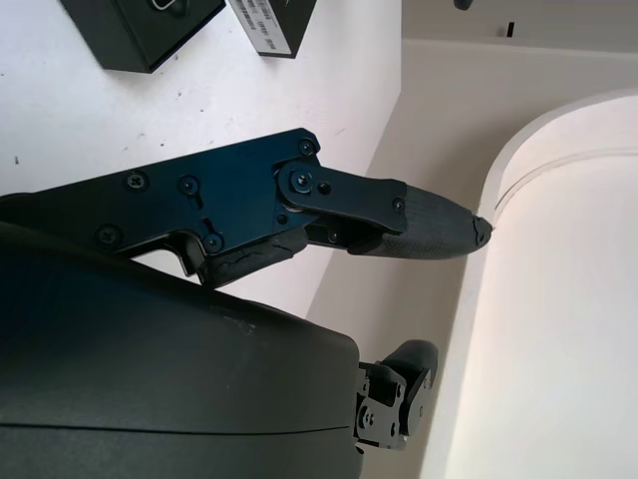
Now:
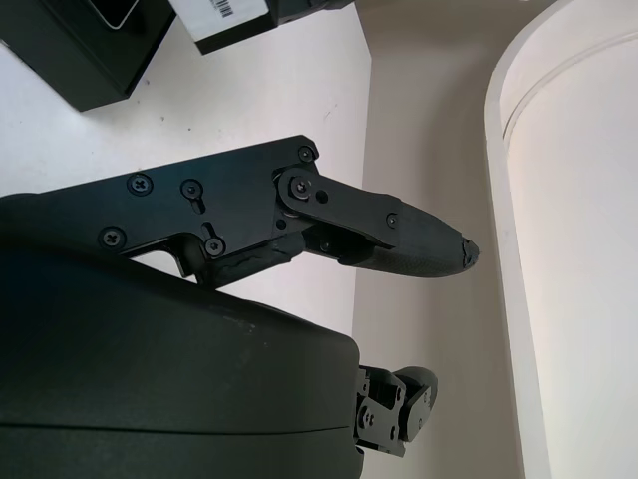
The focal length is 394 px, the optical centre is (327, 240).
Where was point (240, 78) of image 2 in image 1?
[267, 76]
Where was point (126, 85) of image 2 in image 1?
[152, 60]
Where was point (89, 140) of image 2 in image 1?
[103, 95]
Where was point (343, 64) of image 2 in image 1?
[372, 89]
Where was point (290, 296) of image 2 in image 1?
[249, 290]
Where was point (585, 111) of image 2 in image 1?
[577, 206]
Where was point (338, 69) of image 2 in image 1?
[365, 92]
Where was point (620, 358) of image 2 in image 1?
[534, 442]
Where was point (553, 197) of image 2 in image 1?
[524, 274]
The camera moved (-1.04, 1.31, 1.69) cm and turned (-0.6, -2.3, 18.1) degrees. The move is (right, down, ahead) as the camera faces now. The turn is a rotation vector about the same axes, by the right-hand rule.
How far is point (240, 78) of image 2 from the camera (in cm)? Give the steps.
Match in image 1: (267, 76)
Lens distortion: small
Without the rotation = (267, 76) rotated by (0.6, 2.3, -18.1) degrees = (234, 97)
Disparity in y = 97 - 78 = 19 px
Pixels from centre = 97 - 240 = -143 px
Depth = (focal length × move down - pixels from centre × move ahead) / disparity = (394 × 1.31 - (-143) × 1.69) / 19 = (516.14 - (-241.67)) / 19 = 757.81 / 19 = 39.9 cm
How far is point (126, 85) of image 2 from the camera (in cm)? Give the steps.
Match in image 1: (152, 60)
Lens distortion: small
Without the rotation = (152, 60) rotated by (0.6, 2.3, -18.1) degrees = (123, 119)
Disparity in y = 119 - 85 = 34 px
Pixels from centre = 119 - 240 = -121 px
Depth = (focal length × move down - pixels from centre × move ahead) / disparity = (394 × 1.31 - (-121) × 1.69) / 34 = (516.14 - (-204.49)) / 34 = 720.63 / 34 = 21.2 cm
